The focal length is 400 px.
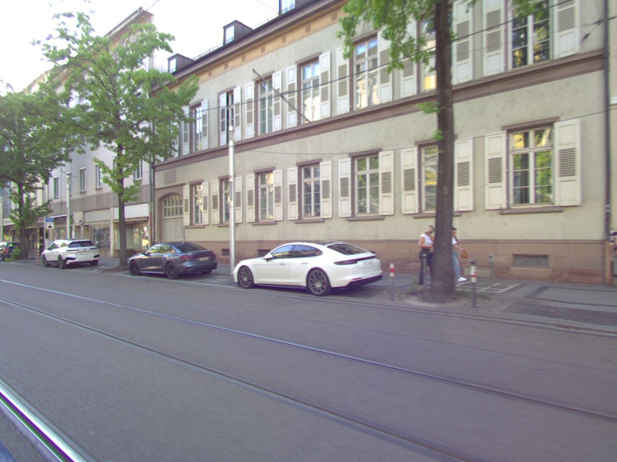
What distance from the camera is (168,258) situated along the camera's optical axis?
1567 cm

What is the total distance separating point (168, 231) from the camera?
2585cm

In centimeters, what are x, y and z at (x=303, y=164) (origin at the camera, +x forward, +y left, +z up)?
(1796, 25, 287)

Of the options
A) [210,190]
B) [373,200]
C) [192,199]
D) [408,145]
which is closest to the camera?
[408,145]

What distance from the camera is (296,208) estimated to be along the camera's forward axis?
1812 centimetres

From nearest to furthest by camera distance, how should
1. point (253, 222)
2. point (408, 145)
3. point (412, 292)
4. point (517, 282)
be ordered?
point (412, 292) → point (517, 282) → point (408, 145) → point (253, 222)

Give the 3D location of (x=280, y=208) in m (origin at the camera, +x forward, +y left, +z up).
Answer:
(18.75, 1.32, 1.01)

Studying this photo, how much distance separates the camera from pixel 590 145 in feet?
36.8

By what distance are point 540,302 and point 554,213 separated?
13.8 ft

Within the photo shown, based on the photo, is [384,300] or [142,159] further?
[142,159]

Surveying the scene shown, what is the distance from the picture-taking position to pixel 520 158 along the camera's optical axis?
1298 centimetres

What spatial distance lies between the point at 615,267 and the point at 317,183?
41.5ft

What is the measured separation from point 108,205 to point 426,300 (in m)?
28.2

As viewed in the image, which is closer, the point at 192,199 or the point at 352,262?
the point at 352,262

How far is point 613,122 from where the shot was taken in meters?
10.9

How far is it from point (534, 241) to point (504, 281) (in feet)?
4.69

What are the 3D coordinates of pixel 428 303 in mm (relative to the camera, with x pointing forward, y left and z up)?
(9224, -2731, -1610)

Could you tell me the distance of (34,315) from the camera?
8.03 metres

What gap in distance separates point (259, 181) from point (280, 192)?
1.88m

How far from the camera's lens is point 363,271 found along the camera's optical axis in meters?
10.3

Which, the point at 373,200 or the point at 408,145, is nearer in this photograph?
the point at 408,145

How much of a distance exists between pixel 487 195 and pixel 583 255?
120 inches

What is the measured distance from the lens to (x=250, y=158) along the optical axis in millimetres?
20172
